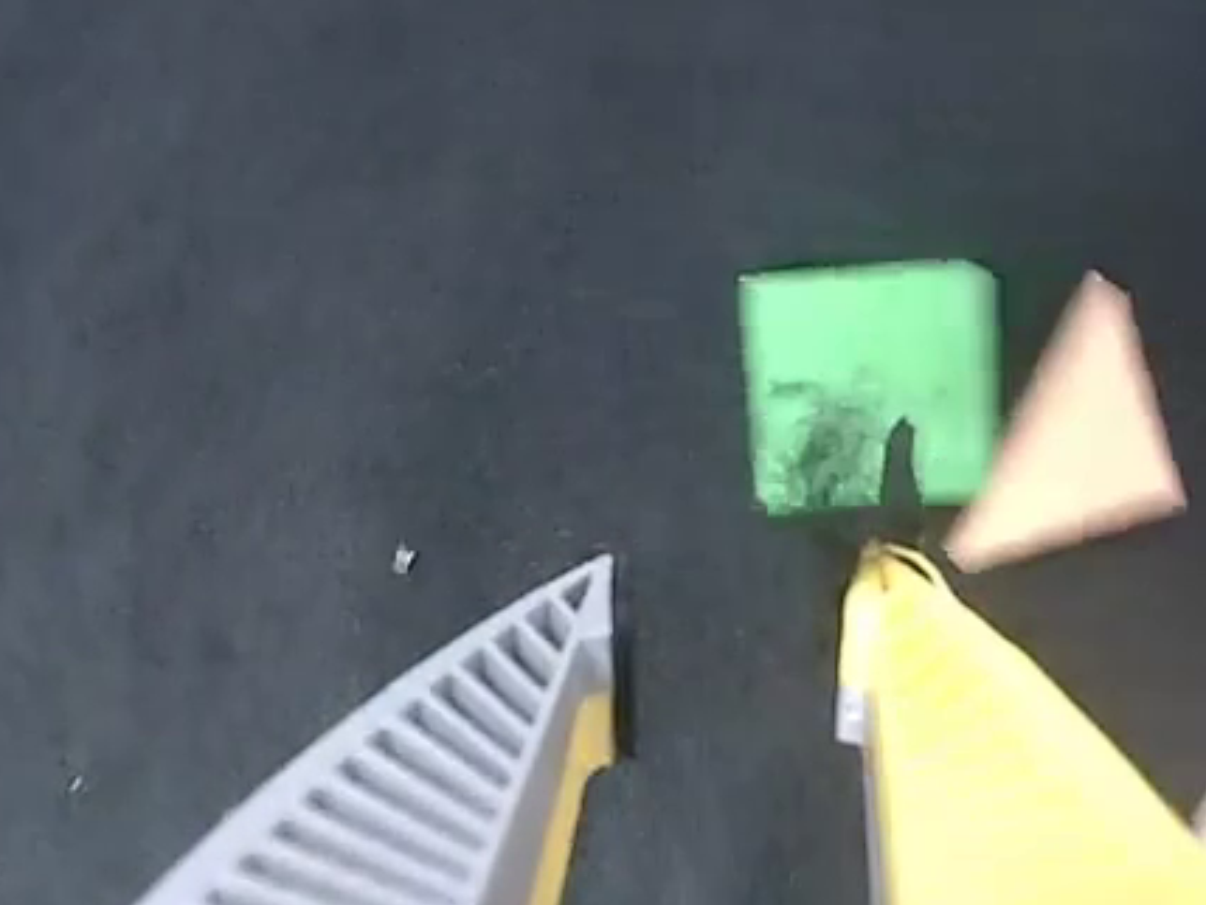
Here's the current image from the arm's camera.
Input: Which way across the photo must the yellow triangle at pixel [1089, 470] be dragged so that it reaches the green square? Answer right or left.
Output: Left
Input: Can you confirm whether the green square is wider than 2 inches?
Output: No
